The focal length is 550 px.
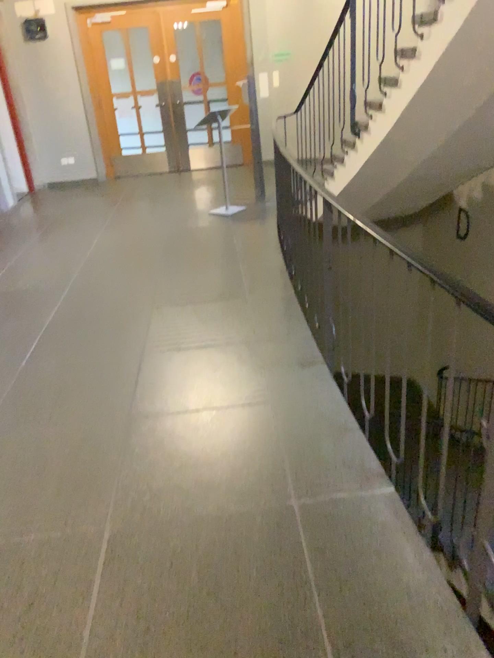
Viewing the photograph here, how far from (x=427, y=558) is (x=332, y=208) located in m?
1.46

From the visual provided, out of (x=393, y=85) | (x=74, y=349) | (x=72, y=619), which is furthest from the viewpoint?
(x=393, y=85)

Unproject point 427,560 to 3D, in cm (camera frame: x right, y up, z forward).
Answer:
(57, -75, 172)

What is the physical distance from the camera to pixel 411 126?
3.69 meters

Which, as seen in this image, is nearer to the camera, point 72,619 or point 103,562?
point 72,619

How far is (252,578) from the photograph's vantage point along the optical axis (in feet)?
5.66

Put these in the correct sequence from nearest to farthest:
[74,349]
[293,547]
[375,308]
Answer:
[293,547] → [375,308] → [74,349]

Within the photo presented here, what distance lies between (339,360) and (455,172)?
9.23ft

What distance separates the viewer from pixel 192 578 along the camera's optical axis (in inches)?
68.7

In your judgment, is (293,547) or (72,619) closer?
(72,619)

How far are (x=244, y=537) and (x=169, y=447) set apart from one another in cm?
61

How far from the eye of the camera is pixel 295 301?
3.71 meters

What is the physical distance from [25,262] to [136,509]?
11.4ft

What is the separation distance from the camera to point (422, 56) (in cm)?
309

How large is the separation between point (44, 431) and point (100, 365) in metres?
0.60

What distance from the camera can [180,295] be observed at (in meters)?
3.93

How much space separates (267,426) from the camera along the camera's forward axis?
244cm

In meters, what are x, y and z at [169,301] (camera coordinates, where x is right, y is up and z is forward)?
(-0.54, 0.15, 3.85)

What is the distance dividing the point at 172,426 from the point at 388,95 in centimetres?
268

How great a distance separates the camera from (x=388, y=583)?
5.46 feet

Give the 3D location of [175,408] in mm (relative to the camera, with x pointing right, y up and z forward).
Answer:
(-340, -417, 2619)

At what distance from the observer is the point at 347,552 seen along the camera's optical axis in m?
1.78
